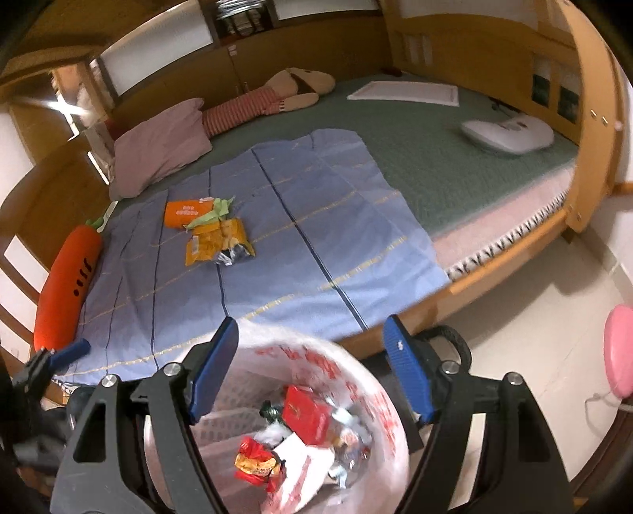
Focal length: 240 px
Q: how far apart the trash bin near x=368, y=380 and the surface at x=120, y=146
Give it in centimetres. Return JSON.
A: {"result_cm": 133}
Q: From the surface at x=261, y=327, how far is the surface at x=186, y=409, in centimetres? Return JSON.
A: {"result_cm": 18}
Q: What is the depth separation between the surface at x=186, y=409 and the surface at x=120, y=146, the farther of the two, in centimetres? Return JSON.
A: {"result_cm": 75}
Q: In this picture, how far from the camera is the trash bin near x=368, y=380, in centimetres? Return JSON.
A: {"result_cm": 19}
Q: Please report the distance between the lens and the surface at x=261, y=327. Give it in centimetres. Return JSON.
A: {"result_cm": 24}
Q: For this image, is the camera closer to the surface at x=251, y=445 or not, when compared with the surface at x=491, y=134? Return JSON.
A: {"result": true}
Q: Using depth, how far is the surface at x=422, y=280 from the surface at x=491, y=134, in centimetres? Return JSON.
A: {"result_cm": 47}
